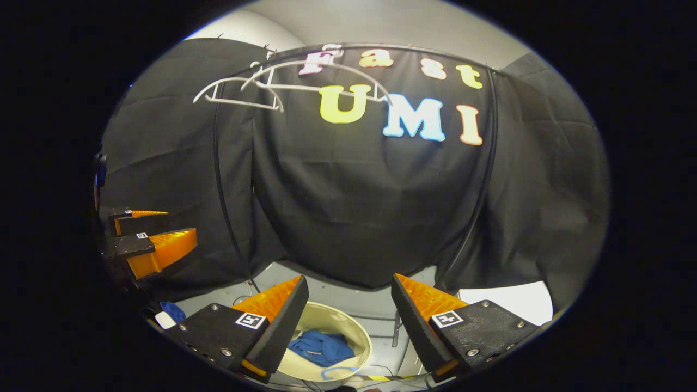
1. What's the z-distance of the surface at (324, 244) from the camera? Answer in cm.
114.3 centimetres
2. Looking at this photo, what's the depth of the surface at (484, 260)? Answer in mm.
844 millimetres
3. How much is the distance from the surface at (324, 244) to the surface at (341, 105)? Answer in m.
1.028 metres
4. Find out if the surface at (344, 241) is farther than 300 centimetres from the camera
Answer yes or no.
no
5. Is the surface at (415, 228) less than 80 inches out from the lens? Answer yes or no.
yes
